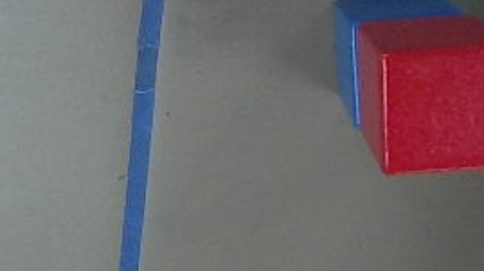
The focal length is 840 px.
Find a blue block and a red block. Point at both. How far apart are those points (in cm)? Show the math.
Blue block: pixel (394, 6), depth ≈ 37.3 cm
Red block: pixel (438, 76), depth ≈ 30.4 cm
Offset across the image ≈ 2.7 cm
Depth offset = 37.3 - 30.4 = 6.9 cm
Distance = sqrt(offset across the image^2 + depth offset^2) = sqrt(2.7^2 + 6.9^2) = 7.4 cm
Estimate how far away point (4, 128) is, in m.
0.414
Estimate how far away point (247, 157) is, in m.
0.415
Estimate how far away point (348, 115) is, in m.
0.410
